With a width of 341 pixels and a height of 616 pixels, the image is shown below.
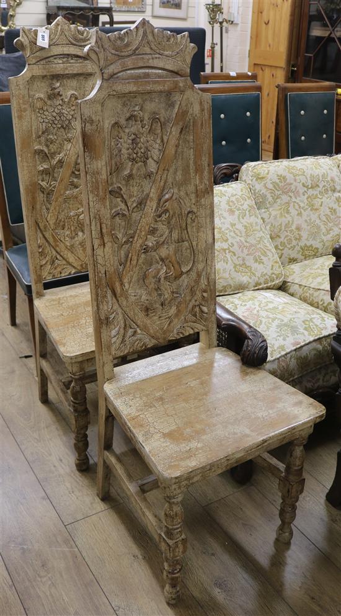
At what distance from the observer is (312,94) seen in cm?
298

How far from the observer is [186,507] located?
1.64 metres

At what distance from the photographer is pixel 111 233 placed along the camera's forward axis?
131 cm

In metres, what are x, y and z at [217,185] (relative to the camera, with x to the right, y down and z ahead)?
(0.18, -0.48, 2.11)

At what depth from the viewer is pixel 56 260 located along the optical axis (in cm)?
190

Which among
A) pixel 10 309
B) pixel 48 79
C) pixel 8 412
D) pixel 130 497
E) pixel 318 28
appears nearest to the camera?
pixel 130 497

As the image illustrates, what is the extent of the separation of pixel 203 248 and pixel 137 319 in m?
0.27

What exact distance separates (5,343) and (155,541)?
1.38m

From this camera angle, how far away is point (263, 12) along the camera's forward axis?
230 inches

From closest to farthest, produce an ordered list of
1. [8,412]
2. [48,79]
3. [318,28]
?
[48,79] → [8,412] → [318,28]

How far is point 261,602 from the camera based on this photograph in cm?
135

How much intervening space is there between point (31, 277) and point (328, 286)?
113 cm

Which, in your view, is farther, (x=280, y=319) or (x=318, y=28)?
(x=318, y=28)

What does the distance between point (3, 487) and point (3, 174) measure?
48.7 inches

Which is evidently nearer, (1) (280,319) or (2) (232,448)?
(2) (232,448)

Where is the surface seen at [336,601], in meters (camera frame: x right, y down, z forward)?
(0.42, 0.73, 1.35)

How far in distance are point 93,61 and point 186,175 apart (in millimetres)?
353

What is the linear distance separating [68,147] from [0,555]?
126 centimetres

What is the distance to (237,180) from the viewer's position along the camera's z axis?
2.25 metres

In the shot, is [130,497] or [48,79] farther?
[48,79]

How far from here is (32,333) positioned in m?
2.21

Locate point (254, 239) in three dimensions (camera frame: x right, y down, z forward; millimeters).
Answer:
(323, -265, 2072)

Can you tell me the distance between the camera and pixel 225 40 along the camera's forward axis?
21.8ft
